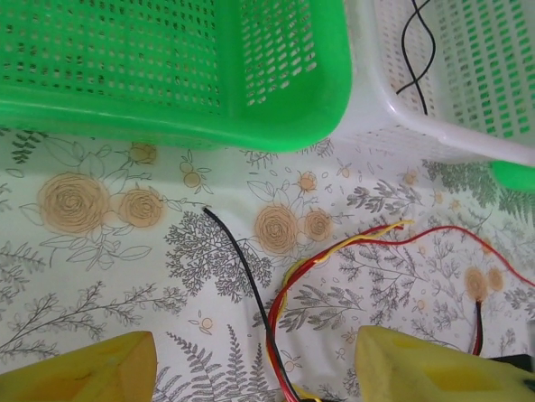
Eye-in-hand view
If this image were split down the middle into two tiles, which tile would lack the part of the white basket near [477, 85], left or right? Left
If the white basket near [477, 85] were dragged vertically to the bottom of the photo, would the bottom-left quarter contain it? No
